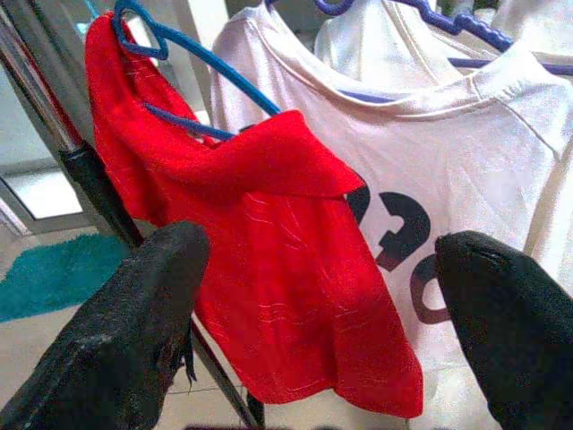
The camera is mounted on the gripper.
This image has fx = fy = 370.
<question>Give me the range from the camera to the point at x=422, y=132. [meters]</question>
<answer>0.283 m</answer>
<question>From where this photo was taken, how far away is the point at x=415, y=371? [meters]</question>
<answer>0.326 m</answer>
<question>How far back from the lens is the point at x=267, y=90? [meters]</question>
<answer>0.369 m</answer>
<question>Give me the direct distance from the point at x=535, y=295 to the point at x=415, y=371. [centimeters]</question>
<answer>29.5 cm</answer>
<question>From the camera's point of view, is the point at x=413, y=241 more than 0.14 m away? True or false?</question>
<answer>true</answer>
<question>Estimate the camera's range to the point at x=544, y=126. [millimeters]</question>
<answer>232 mm</answer>
